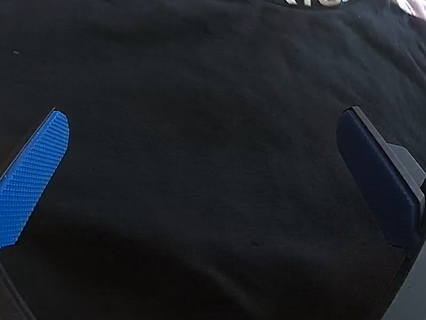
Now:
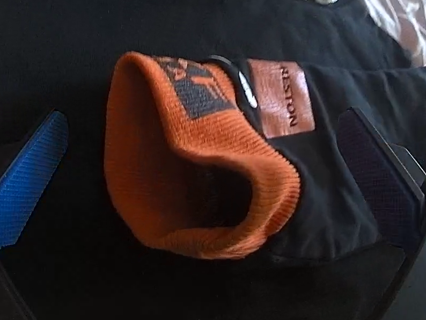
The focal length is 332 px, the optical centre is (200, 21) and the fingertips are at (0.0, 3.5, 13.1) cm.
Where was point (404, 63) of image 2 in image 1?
out of view
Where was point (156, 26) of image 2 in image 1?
[137, 66]
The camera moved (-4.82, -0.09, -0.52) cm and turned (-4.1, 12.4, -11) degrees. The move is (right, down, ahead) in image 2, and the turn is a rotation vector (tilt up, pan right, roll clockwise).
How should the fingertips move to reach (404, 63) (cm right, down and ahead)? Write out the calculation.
Match in image 1: out of view, so can't triangulate
Depth by eye ≈ 28.1 cm
Right of the camera ≈ 20.2 cm
Down from the camera ≈ 4.1 cm
From the fingertips = (right, down, depth) - fingertips = (20.2, 4.1, 28.1) - (0.0, 3.5, 13.1) = (20.2, 0.6, 15.0) cm
Between the fingers? no
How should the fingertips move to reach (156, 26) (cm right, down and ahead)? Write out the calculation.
Match in image 1: (137, 66)
Lens distortion: small
Without the rotation = (137, 66) rotated by (4.1, -12.4, 11) degrees = (53, 24)
Parallax in x = 53 - 156 = -103 px
Pixels from centre = 53 - 200 = -147 px
Depth = (focal length × move right - pixels from centre × move ahead) / parallax = (332 × (-4.82) - (-147) × (-0.52)) / (-103) = (-1600.24 - 76.44) / (-103) = -1676.68 / (-103) = 16.3 cm
Right of the camera = (x - centre x) × depth / focal length = (156 - 200) × 16.3 / 332 = -2.2 cm
Down from the camera = (y - centre y) × depth / focal length = (26 - 21) × 16.3 / 332 = 0.2 cm
From the fingertips = (right, down, depth) - fingertips = (-2.2, 0.2, 16.3) - (0.0, 3.5, 13.1) = (-2.2, -3.3, 3.2) cm
Between the fingers? no
